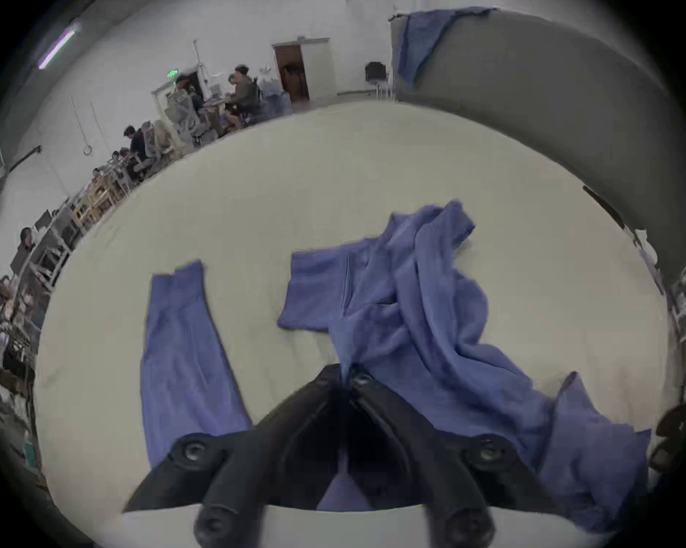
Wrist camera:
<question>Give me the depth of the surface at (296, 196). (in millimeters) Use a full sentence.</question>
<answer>Measured from the camera, the surface at (296, 196) is 284 mm away.</answer>
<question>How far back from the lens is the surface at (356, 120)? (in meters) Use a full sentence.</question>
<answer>In this image, the depth of the surface at (356, 120) is roughly 0.558 m.</answer>
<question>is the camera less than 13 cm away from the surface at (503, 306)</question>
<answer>No</answer>
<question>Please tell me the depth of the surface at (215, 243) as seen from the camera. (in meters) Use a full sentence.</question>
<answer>The range from the camera to the surface at (215, 243) is 0.241 m.</answer>
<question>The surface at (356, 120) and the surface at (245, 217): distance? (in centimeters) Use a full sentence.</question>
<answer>In the real scene, the surface at (356, 120) and the surface at (245, 217) are separated by 54.0 cm, point to point.</answer>
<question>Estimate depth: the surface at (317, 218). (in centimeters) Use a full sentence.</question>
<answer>In this image, the depth of the surface at (317, 218) is roughly 24.6 cm.</answer>
